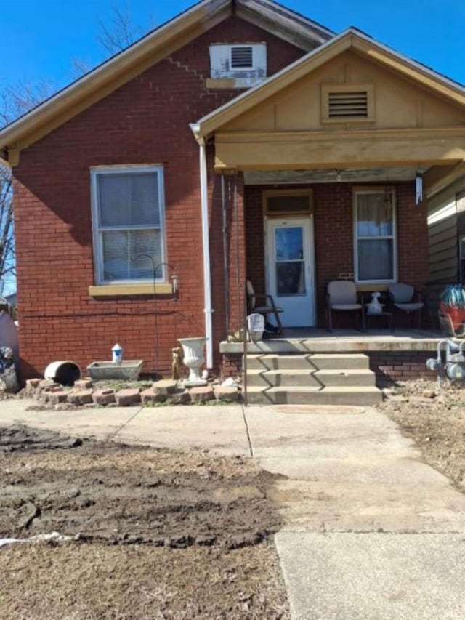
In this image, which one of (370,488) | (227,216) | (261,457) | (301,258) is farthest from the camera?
(301,258)

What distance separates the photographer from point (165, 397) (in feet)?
24.1

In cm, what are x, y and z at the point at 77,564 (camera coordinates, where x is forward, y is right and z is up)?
(300, -86, -141)

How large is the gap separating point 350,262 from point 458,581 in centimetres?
806

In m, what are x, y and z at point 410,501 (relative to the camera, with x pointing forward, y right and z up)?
(3.88, 1.28, -1.38)

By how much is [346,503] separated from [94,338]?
19.2 ft

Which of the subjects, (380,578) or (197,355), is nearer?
(380,578)

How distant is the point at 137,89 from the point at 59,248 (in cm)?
284

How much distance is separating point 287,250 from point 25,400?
5.54 metres

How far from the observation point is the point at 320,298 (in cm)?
1055

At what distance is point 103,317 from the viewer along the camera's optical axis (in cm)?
873

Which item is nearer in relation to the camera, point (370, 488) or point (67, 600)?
point (67, 600)

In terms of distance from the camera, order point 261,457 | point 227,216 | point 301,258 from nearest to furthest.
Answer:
point 261,457 → point 227,216 → point 301,258

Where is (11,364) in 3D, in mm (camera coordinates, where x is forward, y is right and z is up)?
(8633, -3541, -872)

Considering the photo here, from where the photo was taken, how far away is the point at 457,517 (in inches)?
141

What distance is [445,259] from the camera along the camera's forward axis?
1334 centimetres

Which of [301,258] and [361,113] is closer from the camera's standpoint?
[361,113]

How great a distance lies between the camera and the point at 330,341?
8109 millimetres

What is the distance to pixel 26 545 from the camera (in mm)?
3217

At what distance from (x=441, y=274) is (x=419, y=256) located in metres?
3.72

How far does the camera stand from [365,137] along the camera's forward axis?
7984 mm

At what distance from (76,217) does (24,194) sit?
3.03ft

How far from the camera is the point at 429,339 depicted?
7.99m
